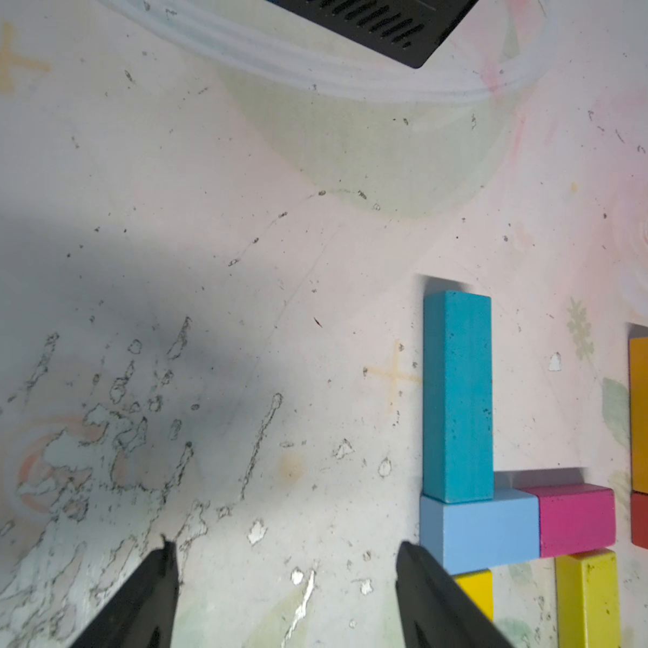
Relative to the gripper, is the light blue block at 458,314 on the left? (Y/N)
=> N.
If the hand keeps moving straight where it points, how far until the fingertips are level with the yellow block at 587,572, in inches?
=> The yellow block at 587,572: 2.1 inches.
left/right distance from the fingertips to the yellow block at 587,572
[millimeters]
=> 153 millimeters to the right.
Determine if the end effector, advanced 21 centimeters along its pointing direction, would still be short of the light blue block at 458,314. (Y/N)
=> N.
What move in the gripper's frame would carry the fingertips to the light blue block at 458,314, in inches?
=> Move the gripper 3.0 inches to the right, 0.9 inches up and 3.5 inches forward.
